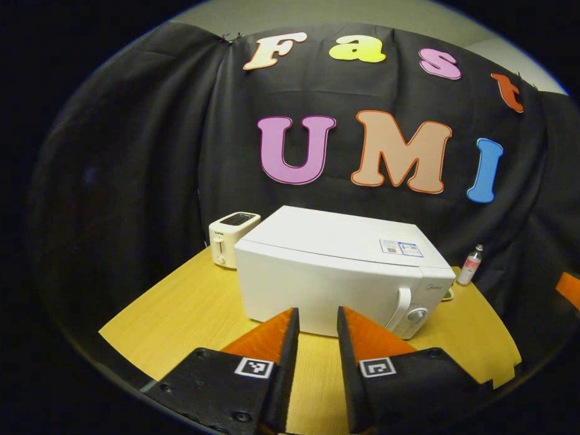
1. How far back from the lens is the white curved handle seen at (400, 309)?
approx. 0.250 meters
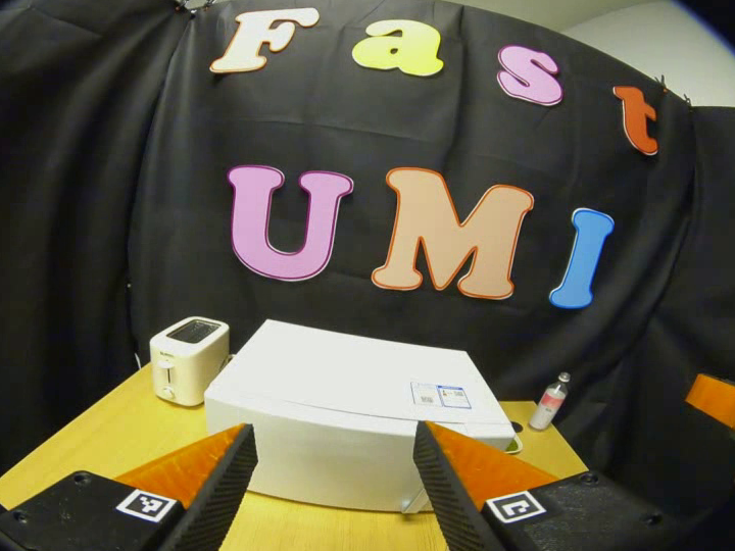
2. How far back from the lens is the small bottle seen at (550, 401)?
approx. 0.644 meters
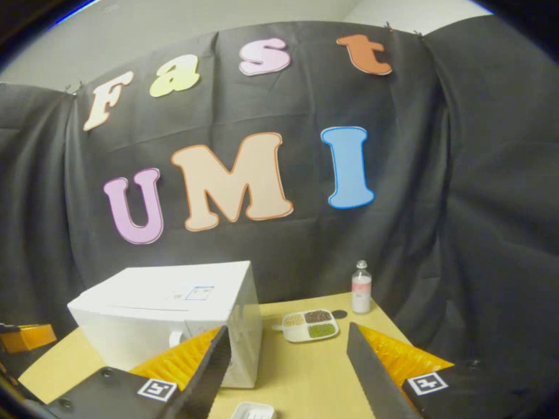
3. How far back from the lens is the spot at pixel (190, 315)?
approx. 0.329 meters
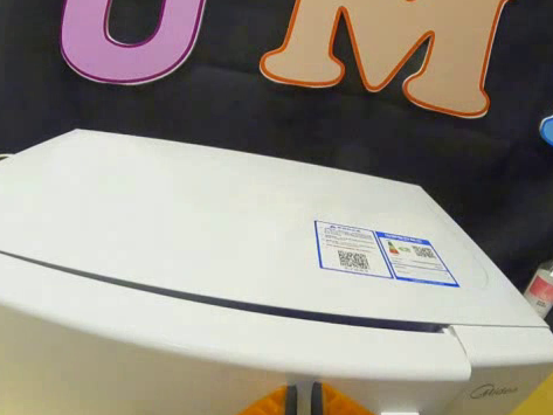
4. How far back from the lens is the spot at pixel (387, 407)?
approx. 0.136 meters
